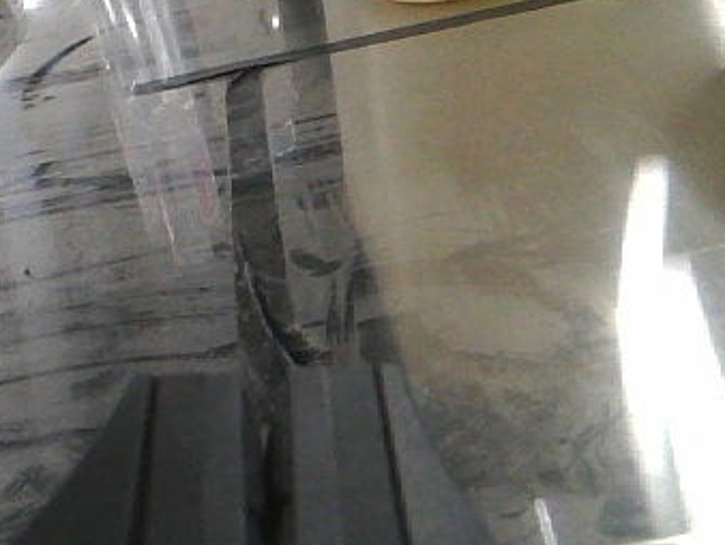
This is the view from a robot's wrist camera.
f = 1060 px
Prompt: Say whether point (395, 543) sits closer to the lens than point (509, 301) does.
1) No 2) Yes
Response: 2)

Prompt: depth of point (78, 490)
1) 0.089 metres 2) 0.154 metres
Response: 1)

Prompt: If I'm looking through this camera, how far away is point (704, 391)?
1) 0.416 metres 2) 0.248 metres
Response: 2)

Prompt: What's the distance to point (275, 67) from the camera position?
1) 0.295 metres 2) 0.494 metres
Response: 2)

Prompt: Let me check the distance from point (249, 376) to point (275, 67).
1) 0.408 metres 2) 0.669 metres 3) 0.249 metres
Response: 3)

